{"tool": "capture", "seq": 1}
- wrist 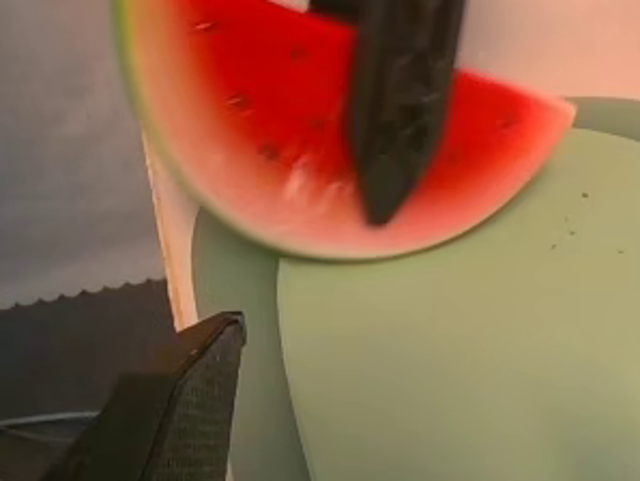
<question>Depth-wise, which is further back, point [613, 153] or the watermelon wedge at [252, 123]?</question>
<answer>Checking point [613, 153] against the watermelon wedge at [252, 123], the farther from the camera turns out to be point [613, 153].</answer>
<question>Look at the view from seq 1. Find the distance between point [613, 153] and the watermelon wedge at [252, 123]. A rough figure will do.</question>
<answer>A straight line from point [613, 153] to the watermelon wedge at [252, 123] would be 14 cm long.</answer>
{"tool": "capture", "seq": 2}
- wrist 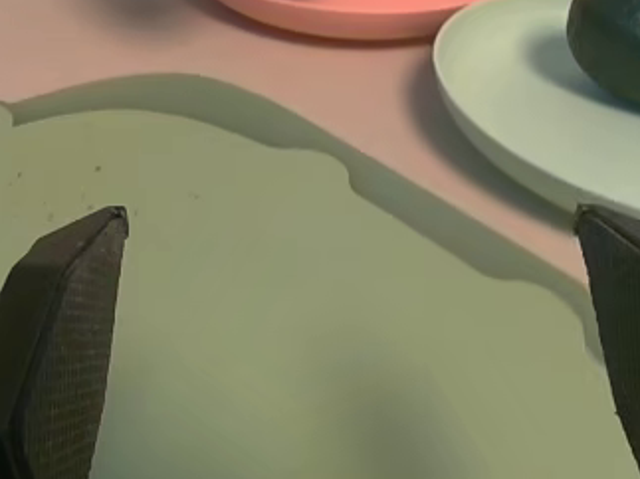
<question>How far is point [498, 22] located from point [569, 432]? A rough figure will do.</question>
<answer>Measured in 3D, the distance from point [498, 22] to point [569, 432] is 23 cm.</answer>
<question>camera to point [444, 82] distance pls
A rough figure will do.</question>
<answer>From where the picture was taken, point [444, 82] is about 32 cm away.</answer>
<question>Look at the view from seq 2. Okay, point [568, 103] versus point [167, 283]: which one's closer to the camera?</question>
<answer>Weighing point [568, 103] against point [167, 283] for camera distance, the nearer is point [167, 283].</answer>
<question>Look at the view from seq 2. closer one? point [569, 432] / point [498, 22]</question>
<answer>Out of point [569, 432] and point [498, 22], closest to the camera is point [569, 432].</answer>
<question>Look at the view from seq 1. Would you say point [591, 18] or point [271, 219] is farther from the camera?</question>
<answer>Of the pair point [591, 18] and point [271, 219], the one farther out is point [591, 18].</answer>
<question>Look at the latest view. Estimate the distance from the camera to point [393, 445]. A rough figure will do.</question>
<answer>From the look of it, point [393, 445] is 22 cm from the camera.</answer>
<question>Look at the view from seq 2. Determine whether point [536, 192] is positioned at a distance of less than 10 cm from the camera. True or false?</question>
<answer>False.</answer>
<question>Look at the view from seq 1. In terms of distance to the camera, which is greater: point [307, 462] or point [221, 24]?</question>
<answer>For point [307, 462] versus point [221, 24], the deeper object is point [221, 24].</answer>
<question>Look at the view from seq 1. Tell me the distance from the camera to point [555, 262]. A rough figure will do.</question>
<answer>The camera sees point [555, 262] at a depth of 27 cm.</answer>
